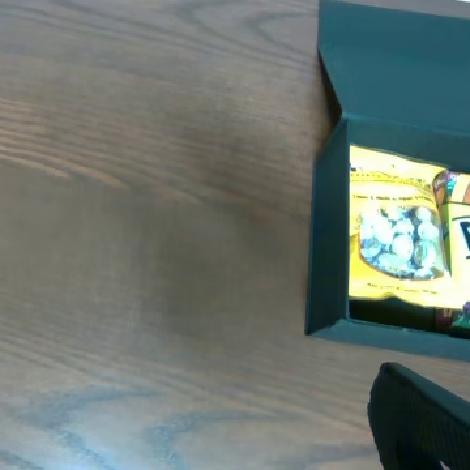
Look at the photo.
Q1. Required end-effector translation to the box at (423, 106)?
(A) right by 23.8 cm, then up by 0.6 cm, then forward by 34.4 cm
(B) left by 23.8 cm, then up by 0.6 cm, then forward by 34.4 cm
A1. A

